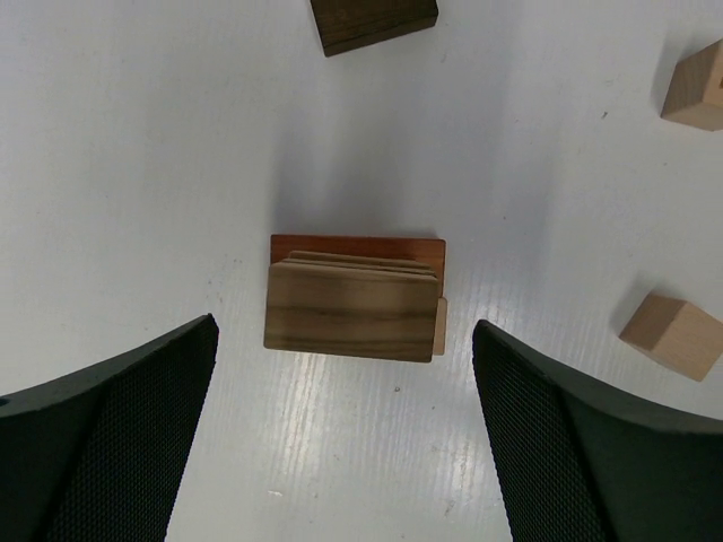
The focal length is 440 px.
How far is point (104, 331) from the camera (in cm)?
24.8
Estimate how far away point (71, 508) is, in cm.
7.6
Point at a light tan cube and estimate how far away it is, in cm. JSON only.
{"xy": [679, 335], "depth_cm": 21.2}
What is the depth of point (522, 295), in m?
0.241
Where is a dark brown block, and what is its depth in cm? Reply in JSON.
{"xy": [350, 25], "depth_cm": 21.6}
